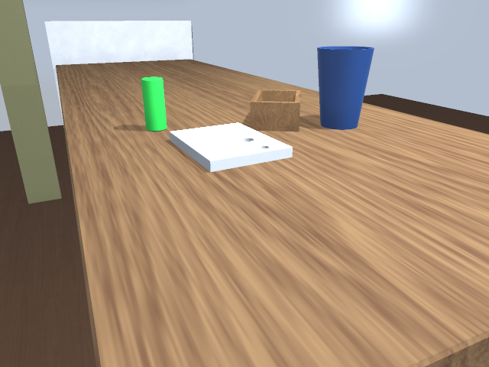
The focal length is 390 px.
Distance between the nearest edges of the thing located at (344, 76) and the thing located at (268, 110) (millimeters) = 26
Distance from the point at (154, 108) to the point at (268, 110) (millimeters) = 154
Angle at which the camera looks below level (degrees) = 22
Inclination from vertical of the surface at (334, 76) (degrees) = 6
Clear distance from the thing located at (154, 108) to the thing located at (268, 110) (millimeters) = 119
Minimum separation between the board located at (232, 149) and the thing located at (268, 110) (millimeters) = 16
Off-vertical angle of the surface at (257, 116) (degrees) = 0
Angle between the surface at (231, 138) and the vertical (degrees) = 90
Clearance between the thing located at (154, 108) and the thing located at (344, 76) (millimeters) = 213
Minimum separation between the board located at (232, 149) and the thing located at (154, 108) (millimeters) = 52
